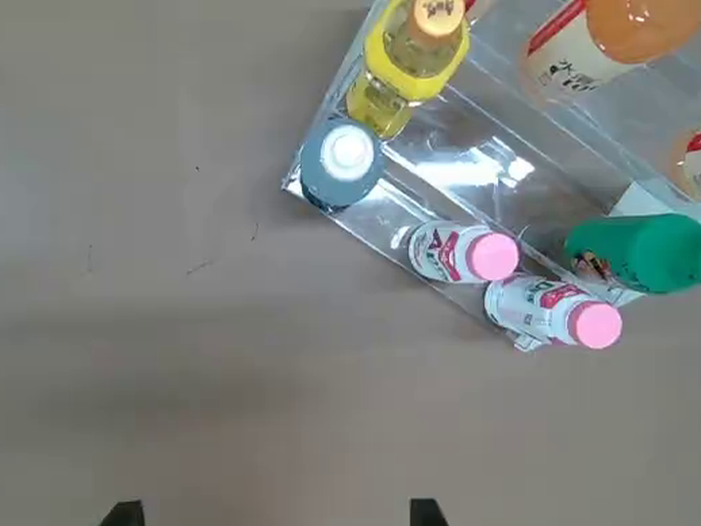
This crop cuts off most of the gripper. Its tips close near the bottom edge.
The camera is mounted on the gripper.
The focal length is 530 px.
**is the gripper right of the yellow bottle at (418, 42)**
no

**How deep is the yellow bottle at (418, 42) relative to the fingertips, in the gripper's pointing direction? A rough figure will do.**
about 18 cm

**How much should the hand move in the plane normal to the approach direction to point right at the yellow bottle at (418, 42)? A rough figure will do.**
right 7 cm, then up 20 cm

